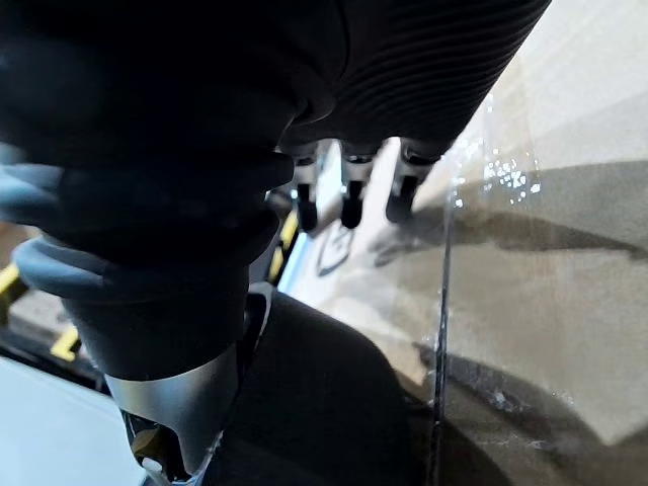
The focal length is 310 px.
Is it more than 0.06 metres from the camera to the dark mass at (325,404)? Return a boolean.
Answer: True
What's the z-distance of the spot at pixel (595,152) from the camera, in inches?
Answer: That's 4.4 inches.
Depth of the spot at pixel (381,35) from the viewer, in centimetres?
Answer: 6.2 centimetres.
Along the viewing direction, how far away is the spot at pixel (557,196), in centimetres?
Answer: Looks like 11.6 centimetres.
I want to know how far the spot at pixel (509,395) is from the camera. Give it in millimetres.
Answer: Roughly 95 millimetres.
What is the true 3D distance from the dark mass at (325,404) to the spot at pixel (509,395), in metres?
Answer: Somewhere around 0.058 metres.
